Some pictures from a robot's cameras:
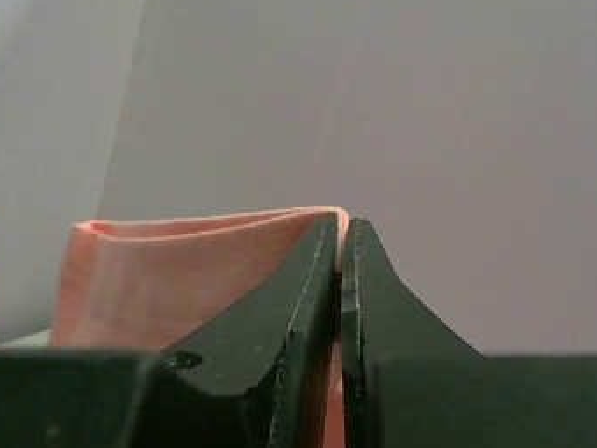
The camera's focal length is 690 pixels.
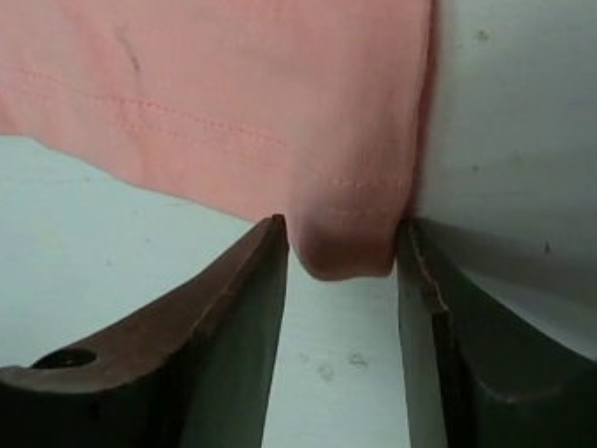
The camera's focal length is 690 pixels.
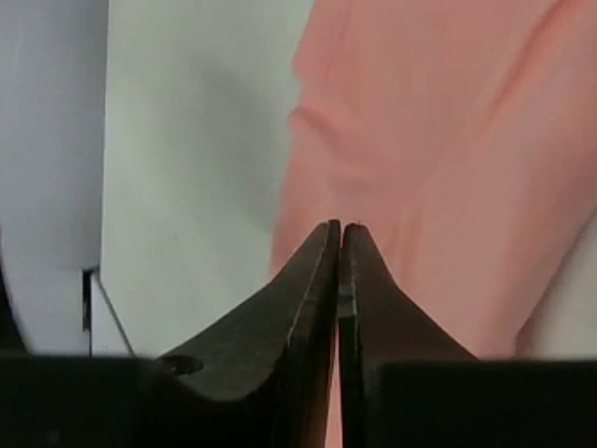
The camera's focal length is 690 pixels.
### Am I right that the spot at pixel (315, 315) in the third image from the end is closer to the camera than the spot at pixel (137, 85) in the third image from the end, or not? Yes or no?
yes

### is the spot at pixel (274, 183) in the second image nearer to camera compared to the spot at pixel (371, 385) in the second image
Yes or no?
yes

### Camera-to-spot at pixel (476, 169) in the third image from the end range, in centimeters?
around 86.7cm

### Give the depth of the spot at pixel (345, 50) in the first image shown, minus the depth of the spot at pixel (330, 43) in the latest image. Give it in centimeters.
60.4cm

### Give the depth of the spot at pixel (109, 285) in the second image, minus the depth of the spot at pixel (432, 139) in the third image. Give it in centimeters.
-3.8cm

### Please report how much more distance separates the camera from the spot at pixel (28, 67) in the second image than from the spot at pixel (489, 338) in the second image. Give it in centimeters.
around 11.4cm

